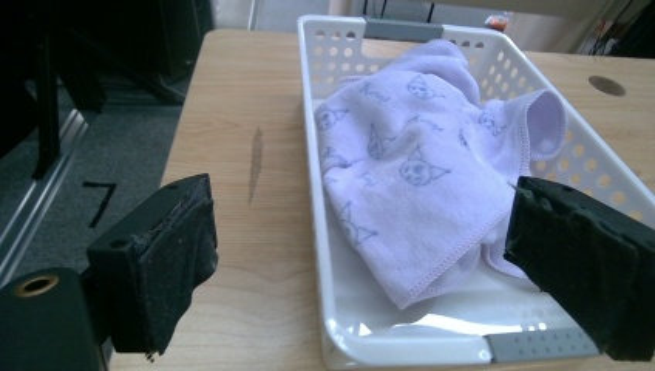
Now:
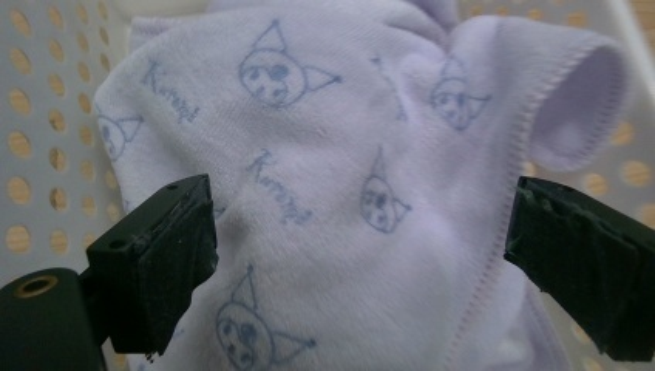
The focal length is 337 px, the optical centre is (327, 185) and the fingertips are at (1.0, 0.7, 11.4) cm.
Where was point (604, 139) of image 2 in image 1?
[562, 140]
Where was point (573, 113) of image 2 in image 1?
[546, 134]
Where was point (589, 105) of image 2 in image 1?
[552, 129]
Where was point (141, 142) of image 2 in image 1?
[344, 120]
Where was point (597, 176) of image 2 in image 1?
[563, 159]
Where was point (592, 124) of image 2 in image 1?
[555, 135]
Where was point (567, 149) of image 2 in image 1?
[547, 150]
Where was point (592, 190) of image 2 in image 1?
[562, 167]
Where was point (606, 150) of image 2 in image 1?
[564, 145]
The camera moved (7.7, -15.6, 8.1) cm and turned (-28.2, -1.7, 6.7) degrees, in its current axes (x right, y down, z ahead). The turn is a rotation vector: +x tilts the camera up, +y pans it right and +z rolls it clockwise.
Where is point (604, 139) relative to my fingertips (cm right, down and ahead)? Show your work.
Match in image 1: (562, 140)
Lens distortion: small
With the camera's turn undone = (562, 140) rotated by (28.2, 1.7, -6.7) degrees = (620, -102)
Parallax in y = -102 - 139 = -241 px
Pixels from centre = -102 - 185 = -287 px
Depth = (focal length × move down - pixels from centre × move ahead) / parallax = (337 × (-15.6) - (-287) × 8.1) / (-241) = (-5257.2 - (-2324.7)) / (-241) = -2932.5 / (-241) = 12.2 cm
Right of the camera ≈ 10.2 cm
Down from the camera ≈ -1.7 cm
From the fingertips = (right, down, depth) - fingertips = (10.2, -1.7, 12.2) - (1.0, 0.7, 11.4) = (9.2, -2.4, 0.8) cm
Between the fingers? no
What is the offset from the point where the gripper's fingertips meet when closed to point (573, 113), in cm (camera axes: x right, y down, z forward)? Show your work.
Match in image 1: (546, 134)
Lens distortion: small
With the camera's turn undone = (546, 134) rotated by (28.2, 1.7, -6.7) degrees = (600, -109)
Parallax in y = -109 - 113 = -222 px
Pixels from centre = -109 - 185 = -294 px
Depth = (focal length × move down - pixels from centre × move ahead) / parallax = (337 × (-15.6) - (-294) × 8.1) / (-222) = (-5257.2 - (-2381.4)) / (-222) = -2875.8 / (-222) = 13.0 cm
Right of the camera = (x - centre x) × depth / focal length = (573 - 327) × 13.0 / 337 = 9.5 cm
Down from the camera = (y - centre y) × depth / focal length = (113 - 185) × 13.0 / 337 = -2.8 cm
From the fingertips = (right, down, depth) - fingertips = (9.5, -2.8, 13.0) - (1.0, 0.7, 11.4) = (8.5, -3.5, 1.6) cm
Between the fingers? no
